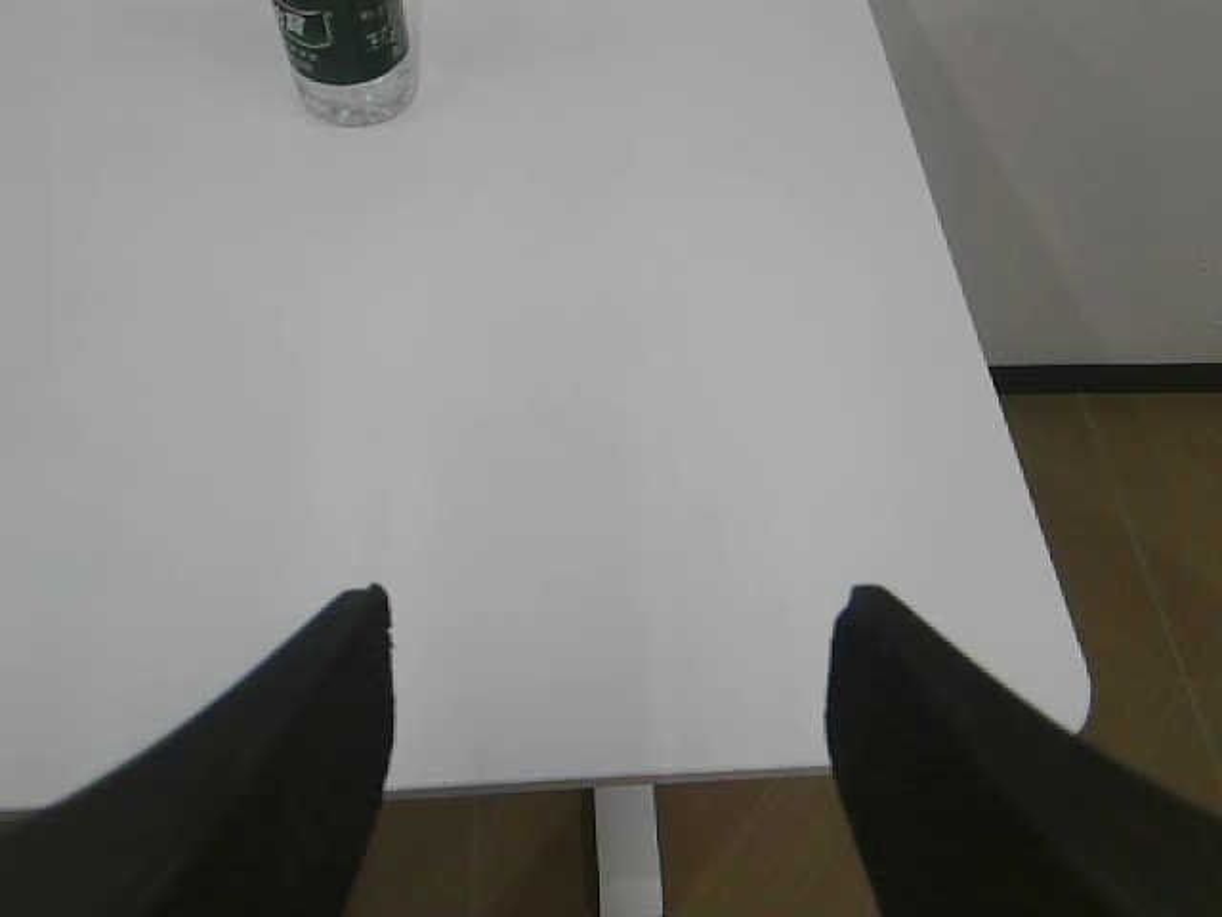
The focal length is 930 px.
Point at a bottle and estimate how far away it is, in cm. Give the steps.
Location: (348, 58)
Edges: (289, 63), (417, 63)
Apparent span = 417 - 289 = 128 px
Real span ≈ 5.7 cm
Depth = focal length * real span / apparent span = 930 * 5.7 / 128 = 41.4 cm
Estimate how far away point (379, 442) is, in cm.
37.0
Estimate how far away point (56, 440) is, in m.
0.362
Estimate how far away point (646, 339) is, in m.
0.405
